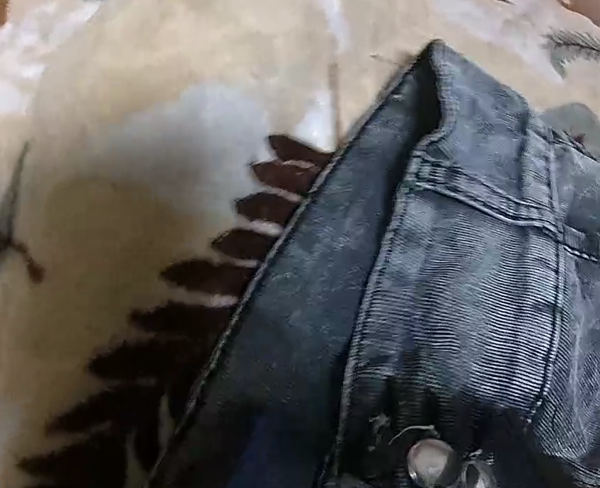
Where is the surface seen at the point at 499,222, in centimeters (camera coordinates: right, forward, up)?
(6.5, 13.2, 0.8)

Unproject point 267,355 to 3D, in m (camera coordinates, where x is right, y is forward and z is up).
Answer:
(-0.009, 0.112, -0.029)

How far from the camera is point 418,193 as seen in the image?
0.438ft

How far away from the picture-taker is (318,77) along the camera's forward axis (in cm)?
15.1

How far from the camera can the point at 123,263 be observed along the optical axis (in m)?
0.10

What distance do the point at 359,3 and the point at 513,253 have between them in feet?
0.41

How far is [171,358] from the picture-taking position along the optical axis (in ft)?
0.35

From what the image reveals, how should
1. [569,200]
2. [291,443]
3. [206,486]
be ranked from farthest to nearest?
[569,200] → [291,443] → [206,486]

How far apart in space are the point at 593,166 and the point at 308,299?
14.6 cm

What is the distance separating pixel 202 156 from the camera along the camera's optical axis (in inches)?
4.39

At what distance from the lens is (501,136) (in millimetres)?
154

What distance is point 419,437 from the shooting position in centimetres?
9.9

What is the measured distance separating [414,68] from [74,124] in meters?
0.14

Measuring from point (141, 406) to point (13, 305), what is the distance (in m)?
0.04

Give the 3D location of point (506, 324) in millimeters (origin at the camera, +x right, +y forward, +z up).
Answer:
(60, 115, -23)

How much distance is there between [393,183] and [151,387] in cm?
9.6

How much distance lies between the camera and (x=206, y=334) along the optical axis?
0.11 m

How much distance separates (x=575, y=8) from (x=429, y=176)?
1.213 feet

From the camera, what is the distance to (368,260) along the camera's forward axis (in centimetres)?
12.7

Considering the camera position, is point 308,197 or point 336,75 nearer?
point 308,197

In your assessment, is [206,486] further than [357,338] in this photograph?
No

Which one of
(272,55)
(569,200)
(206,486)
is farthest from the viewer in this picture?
(569,200)
